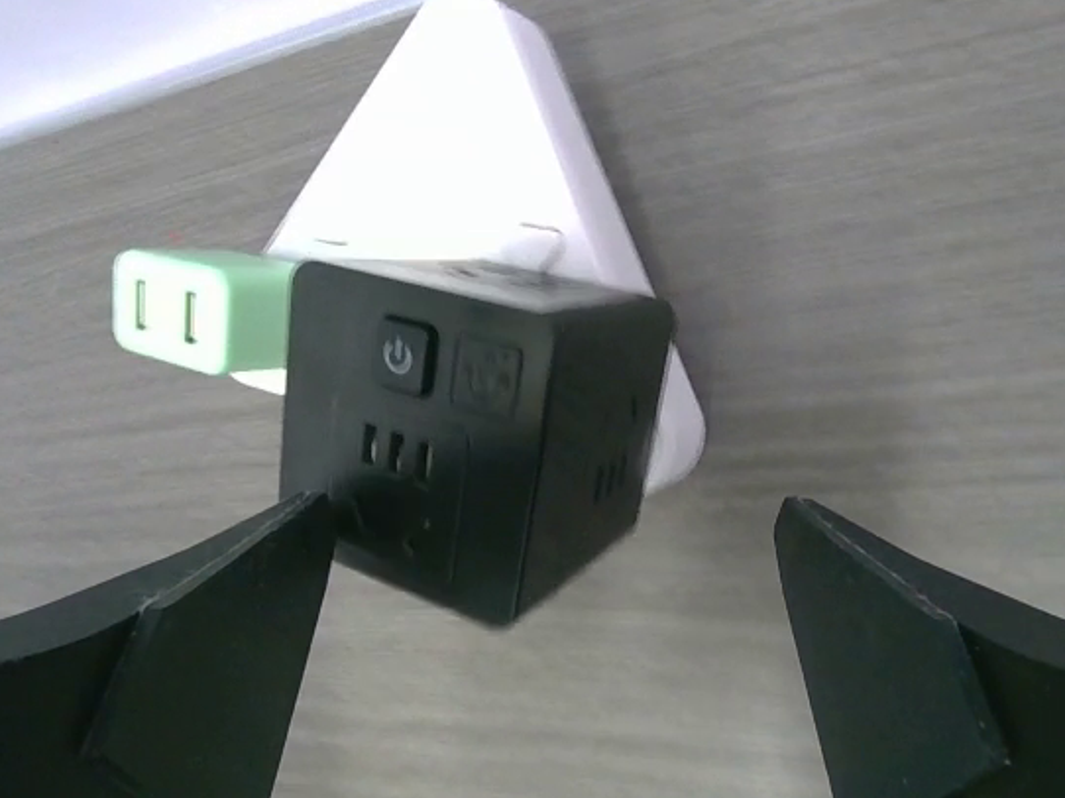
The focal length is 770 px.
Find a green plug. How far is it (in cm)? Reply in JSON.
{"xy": [197, 309], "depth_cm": 17.9}
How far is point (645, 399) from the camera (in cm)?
16.7
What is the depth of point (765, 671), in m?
0.199
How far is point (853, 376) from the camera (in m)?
0.195
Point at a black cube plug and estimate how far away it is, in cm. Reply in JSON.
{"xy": [472, 401], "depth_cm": 12.9}
